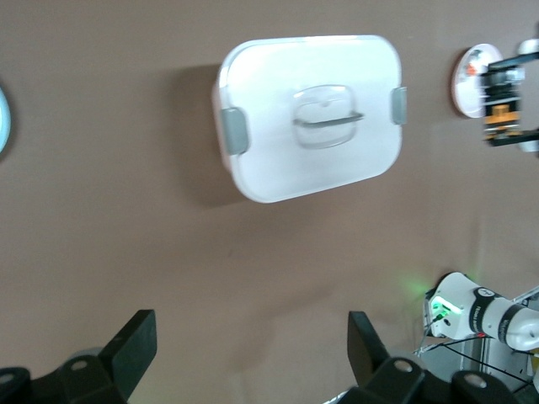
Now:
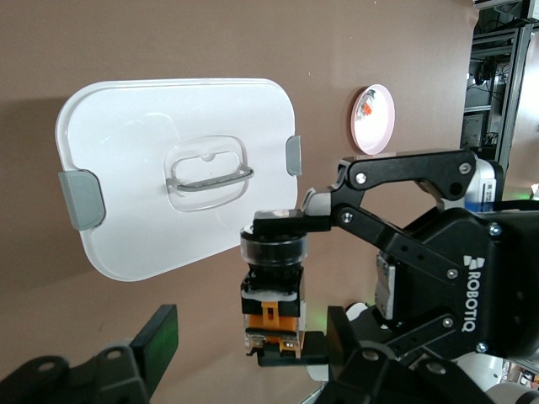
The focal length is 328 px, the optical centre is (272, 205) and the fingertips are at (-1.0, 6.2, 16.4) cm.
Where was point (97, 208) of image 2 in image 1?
[245, 137]
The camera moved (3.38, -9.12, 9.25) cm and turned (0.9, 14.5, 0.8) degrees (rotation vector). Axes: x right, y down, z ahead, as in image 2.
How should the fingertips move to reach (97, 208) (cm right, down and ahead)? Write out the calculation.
Match in image 1: (245, 137)
Lens distortion: small
Without the rotation = (245, 137) rotated by (-0.9, -14.5, -0.8) degrees = (157, 140)
Shift in y = 140 - 208 = -68 px
Pixels from centre = 140 - 205 = -65 px
Depth = (focal length * move down - pixels from centre * move ahead) / shift = (328 * (-9.12) - (-65) * 9.25) / (-68) = (-2991.36 - (-601.25)) / (-68) = -2390.11 / (-68) = 35.1 cm
Right of the camera ≈ -18.9 cm
Down from the camera ≈ 0.3 cm
Offset = (right, down, depth) - fingertips = (-18.9, 0.3, 35.1) - (-1.0, 6.2, 16.4) = (-17.9, -5.9, 18.7) cm
Between the fingers? no
